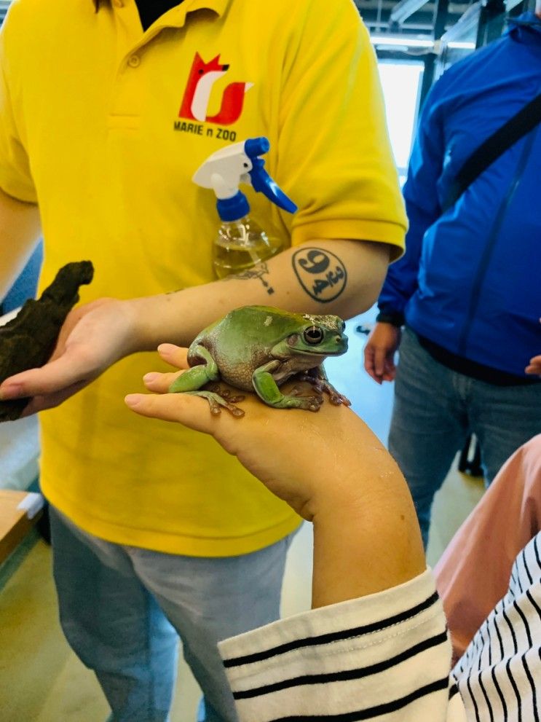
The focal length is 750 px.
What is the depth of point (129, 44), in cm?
98.1
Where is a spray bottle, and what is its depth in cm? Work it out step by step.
Location: (235, 205)
Opposite edges: (238, 143), (242, 270)
Apparent span = √((242 − 238)² + (270 − 143)²) = 127 px
True span ≈ 16.0 cm
Depth = focal length × true span ÷ apparent span = 750 × 16.0 ÷ 127 = 94.5 cm
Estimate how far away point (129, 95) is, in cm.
97.7
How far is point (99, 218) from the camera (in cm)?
100.7
